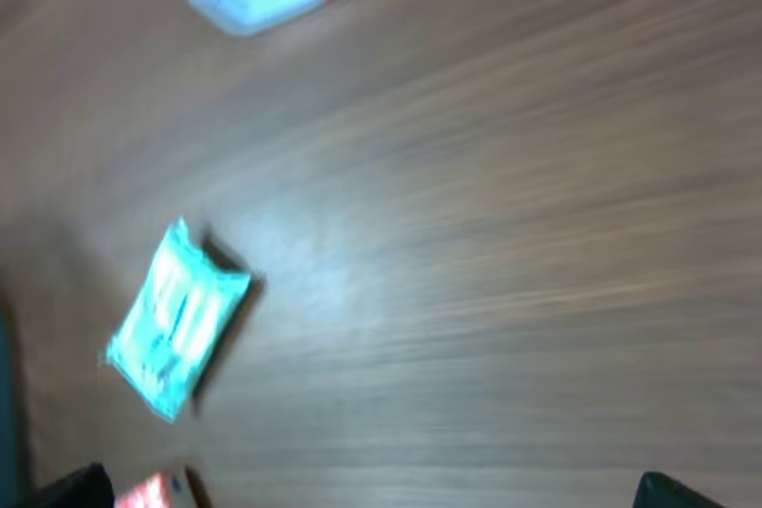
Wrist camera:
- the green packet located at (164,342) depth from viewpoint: 40.4 centimetres
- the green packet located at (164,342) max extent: 11.5 centimetres
